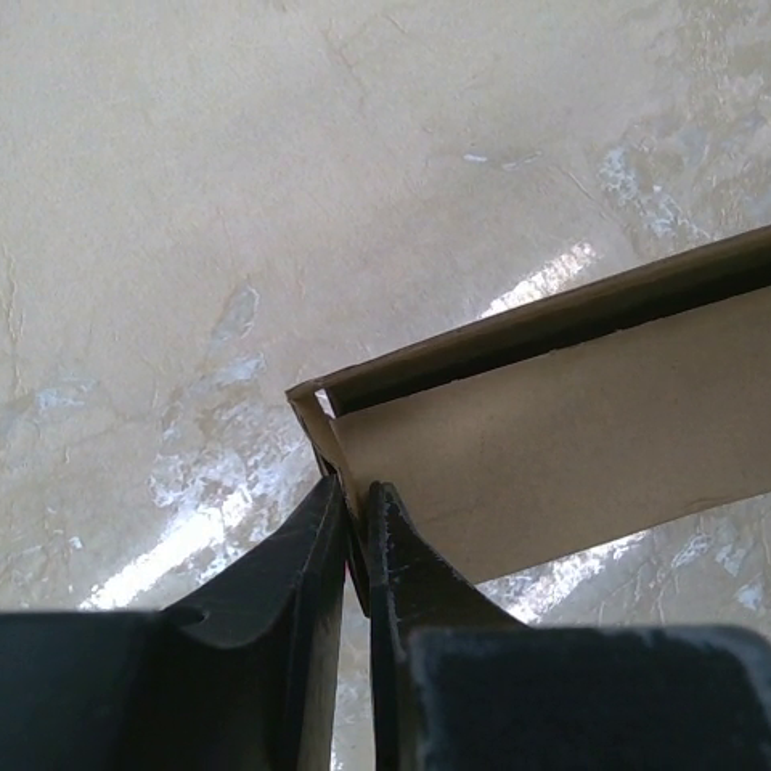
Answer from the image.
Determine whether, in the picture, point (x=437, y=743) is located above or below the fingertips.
below
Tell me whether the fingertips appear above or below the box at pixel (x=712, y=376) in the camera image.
below
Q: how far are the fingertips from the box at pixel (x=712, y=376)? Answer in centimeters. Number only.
9.0
